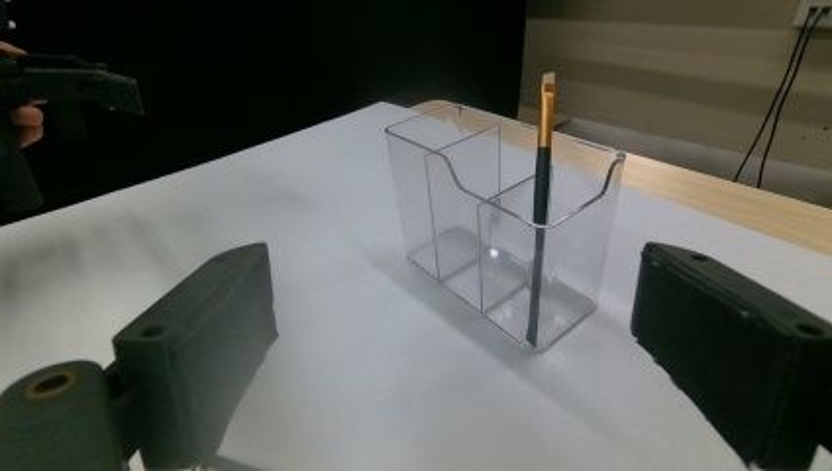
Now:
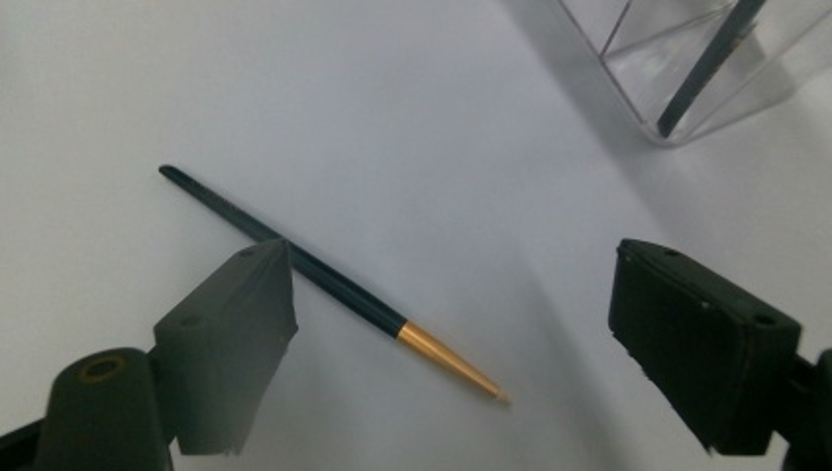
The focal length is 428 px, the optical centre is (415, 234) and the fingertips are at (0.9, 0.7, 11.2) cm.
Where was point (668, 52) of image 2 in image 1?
[512, 300]
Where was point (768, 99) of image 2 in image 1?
[583, 312]
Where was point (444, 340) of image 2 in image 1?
out of view
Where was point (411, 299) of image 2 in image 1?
out of view
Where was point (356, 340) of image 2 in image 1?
out of view
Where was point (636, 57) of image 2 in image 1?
[502, 309]
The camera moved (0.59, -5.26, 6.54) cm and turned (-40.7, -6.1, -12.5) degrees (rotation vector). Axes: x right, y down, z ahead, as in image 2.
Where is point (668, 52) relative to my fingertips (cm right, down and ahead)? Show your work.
Same point in image 1: (512, 300)
Lens distortion: small
Corrected for the turn = (512, 300) rotated by (40.7, 6.1, 12.5) degrees = (599, -2)
Disparity in x = 599 − 668 = -69 px
Pixels from centre = 599 − 415 = 184 px
Depth = (focal length × move right − pixels from centre × move ahead) / disparity = (428 × 0.59 − 184 × 6.54) / (-69) = (252.52 − 1203.36) / (-69) = -950.84 / (-69) = 13.8 cm
Right of the camera = (x − centre x) × depth / focal length = (668 − 415) × 13.8 / 428 = 8.2 cm
Down from the camera = (y − centre y) × depth / focal length = (52 − 234) × 13.8 / 428 = -5.9 cm
Offset = (right, down, depth) − fingertips = (8.2, -5.9, 13.8) − (0.9, 0.7, 11.2) = (7.3, -6.6, 2.6) cm
If I closed now, would that point be between the fingertips? no
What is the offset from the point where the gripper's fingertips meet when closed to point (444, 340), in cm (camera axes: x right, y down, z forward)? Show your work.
Same point in image 1: out of view, so can't triangulate
Estimated depth ≈ 13.8 cm
Right of the camera = (x − centre x) × depth / focal length = (444 − 415) × 13.8 / 428 = 0.9 cm
Down from the camera = (y − centre y) × depth / focal length = (340 − 234) × 13.8 / 428 = 3.4 cm
Offset = (right, down, depth) − fingertips = (0.9, 3.4, 13.8) − (0.9, 0.7, 11.2) = (0.0, 2.7, 2.6) cm
If I closed now, would that point be between the fingertips? no
